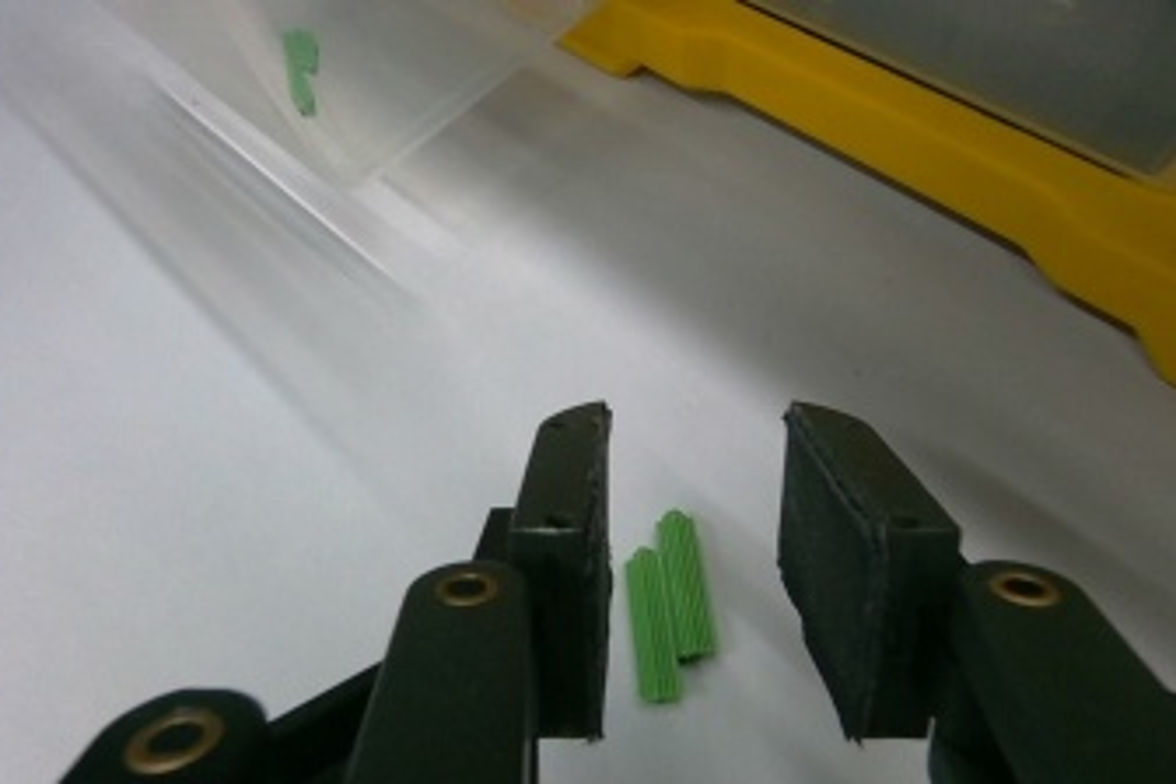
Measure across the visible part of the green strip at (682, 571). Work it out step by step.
Real size: about 2.5 cm
Edges: (671, 512), (698, 657)
Apparent size = sqrt((698 - 671)^2 + (657 - 512)^2) = 147 px
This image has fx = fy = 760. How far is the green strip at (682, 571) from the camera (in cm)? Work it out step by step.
Distance = focal length * real size / apparent size = 760 * 2.5 / 147 = 12.9 cm
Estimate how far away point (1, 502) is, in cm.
15.1
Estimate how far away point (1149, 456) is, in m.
0.132
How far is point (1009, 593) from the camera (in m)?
0.069
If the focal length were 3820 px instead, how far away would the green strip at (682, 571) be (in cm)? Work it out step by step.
Distance = focal length * real size / apparent size = 3820 * 2.5 / 147 = 65.0 cm
